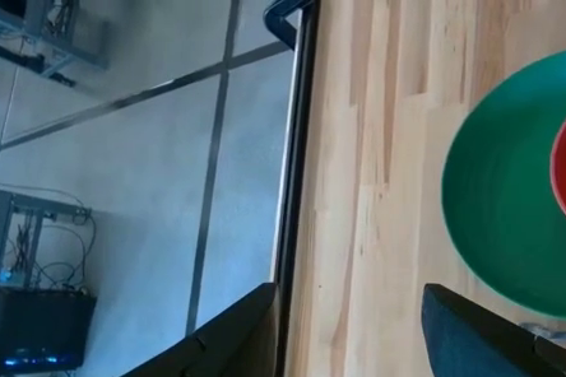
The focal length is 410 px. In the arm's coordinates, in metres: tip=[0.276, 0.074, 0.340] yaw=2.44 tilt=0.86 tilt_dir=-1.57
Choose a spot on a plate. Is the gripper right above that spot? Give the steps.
Plate: pixel (509, 218)
Where the gripper would land: (563, 332)
Gap right in the picture ≈ -0.031 m
Gap up in the picture ≈ 0.113 m
Picture right, in the arm's axes = (cos(yaw), sin(yaw)) = (cos(2.44), sin(2.44)) = (-0.764, 0.645)
Picture up, in the arm's axes = (-sin(yaw), cos(yaw)) = (-0.645, -0.764)
Move = gap right × picture right + gap up × picture up = -0.031 × (-0.764, 0.645) + 0.113 × (-0.645, -0.764) = (-0.049, -0.106) m
New position = tip + move = (0.276, 0.074) + (-0.049, -0.106) = (0.227, -0.032) m
Distance to move = √((-0.049)² + (-0.106)²) = 0.117 m
Lined up (within 0.02 m)? 0.117 ≥ 0.02, so no
